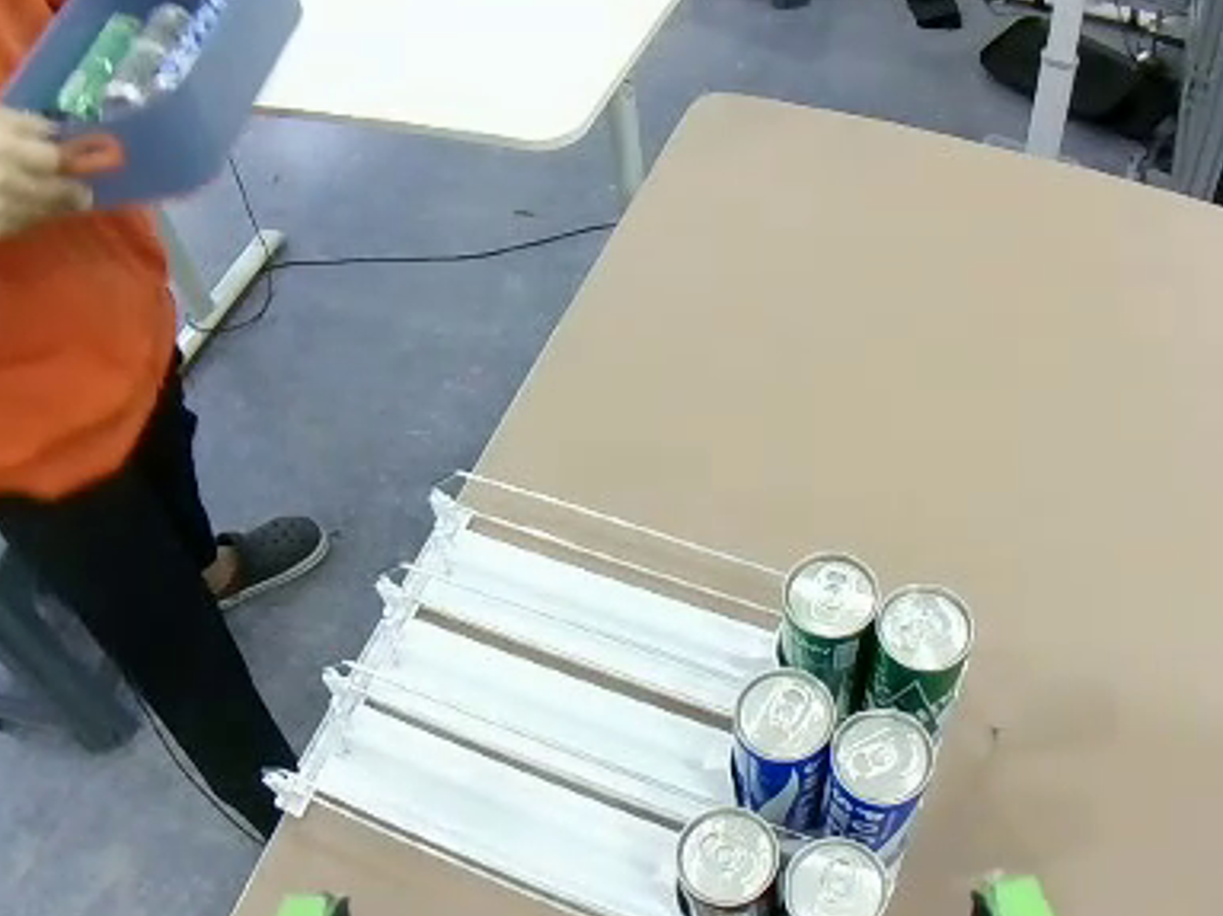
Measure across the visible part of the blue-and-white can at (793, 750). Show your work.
Actual size ≈ 4.8 cm
Endpoints: (734, 743), (829, 755)
Size in the image = √((829 - 734)² + (755 - 743)²) = 96 px
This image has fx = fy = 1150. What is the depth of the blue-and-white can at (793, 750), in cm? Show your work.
Depth = focal length · actual size / size in the image = 1150 · 4.8 / 96 = 57.5 cm
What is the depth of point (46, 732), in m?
1.734
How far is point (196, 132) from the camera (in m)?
0.662
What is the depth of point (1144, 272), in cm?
90.9
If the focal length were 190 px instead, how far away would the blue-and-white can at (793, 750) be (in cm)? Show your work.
Depth = focal length · actual size / size in the image = 190 · 4.8 / 96 = 9.5 cm
